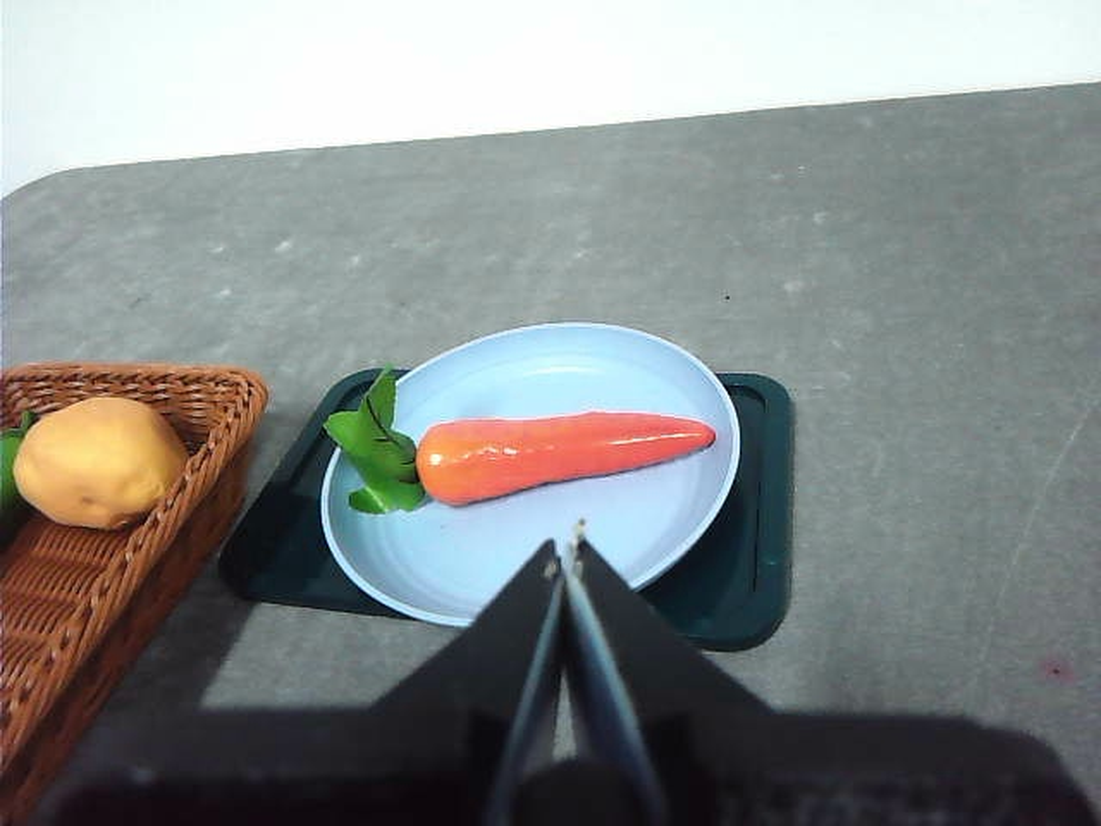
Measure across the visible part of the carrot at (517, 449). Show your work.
True size ≈ 12.3 cm
Opposite edges: (417, 470), (678, 417)
Size in pixels = √((678 - 417)² + (470 - 417)²) = 266 px
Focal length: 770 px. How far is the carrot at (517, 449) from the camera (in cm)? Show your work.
Distance = focal length · true size / size in pixels = 770 · 12.3 / 266 = 35.6 cm
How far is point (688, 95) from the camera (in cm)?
68.1
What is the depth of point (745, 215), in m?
0.55
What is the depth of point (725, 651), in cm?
30.4
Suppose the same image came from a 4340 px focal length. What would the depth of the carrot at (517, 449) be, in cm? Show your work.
Distance = focal length · true size / size in pixels = 4340 · 12.3 / 266 = 200.7 cm
